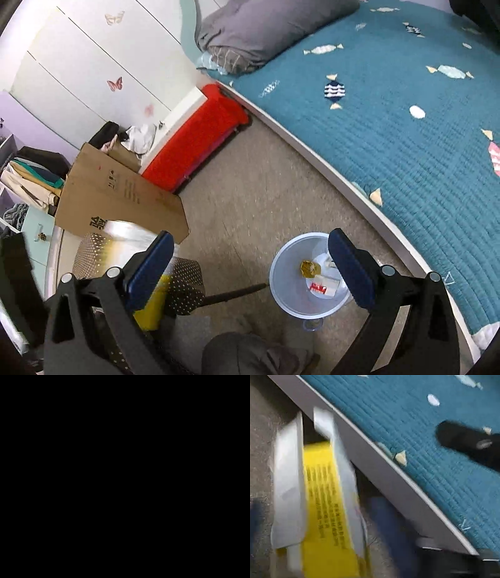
(1) Farther one, the point at (447, 540) or the point at (486, 378)?
Solution: The point at (486, 378).
(2) How far is the point at (337, 414) from where the picture was taken (cm)?
Solution: Approx. 52.0 centimetres.
(3) What is the depth value of the point at (400, 392) (cm)?
Solution: Approx. 57.1 centimetres.
(4) Does the point at (476, 380) appear deeper in the image than the point at (307, 407)? Reply YES or NO.
Solution: YES.
